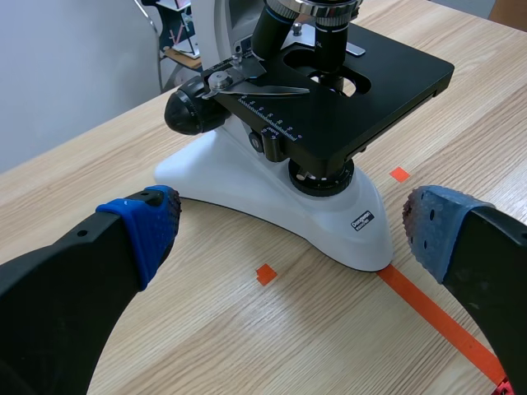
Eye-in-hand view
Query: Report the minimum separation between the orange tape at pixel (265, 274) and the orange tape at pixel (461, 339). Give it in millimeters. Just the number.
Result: 107
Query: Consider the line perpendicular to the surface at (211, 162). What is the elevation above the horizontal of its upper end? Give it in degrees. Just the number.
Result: 69
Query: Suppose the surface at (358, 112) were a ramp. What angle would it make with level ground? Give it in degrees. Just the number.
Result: 2
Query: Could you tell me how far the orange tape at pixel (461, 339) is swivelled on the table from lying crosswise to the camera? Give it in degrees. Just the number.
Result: 53
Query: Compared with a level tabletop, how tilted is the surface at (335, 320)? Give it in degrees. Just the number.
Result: 0
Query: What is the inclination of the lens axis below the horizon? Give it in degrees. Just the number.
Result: 52
